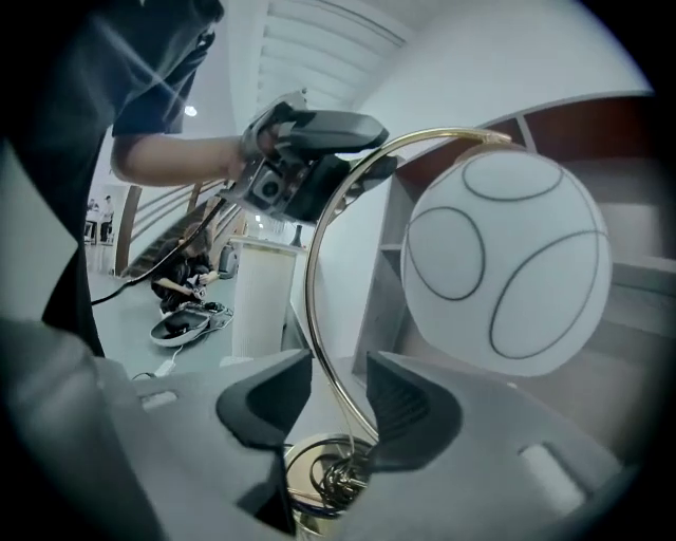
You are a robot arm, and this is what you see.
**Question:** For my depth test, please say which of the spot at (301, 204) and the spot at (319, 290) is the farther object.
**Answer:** The spot at (319, 290)

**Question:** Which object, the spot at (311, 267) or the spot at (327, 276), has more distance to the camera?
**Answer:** The spot at (327, 276)

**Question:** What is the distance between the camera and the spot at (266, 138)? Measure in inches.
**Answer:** 5.3 inches

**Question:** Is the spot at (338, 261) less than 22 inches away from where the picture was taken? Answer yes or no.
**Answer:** No

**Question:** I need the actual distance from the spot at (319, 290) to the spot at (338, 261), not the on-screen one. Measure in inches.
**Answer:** 13.6 inches

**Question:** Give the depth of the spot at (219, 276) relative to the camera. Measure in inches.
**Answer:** 109.3 inches

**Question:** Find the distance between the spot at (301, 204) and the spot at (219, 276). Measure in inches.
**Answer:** 139.1 inches

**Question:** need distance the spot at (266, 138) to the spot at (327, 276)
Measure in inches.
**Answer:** 39.0 inches

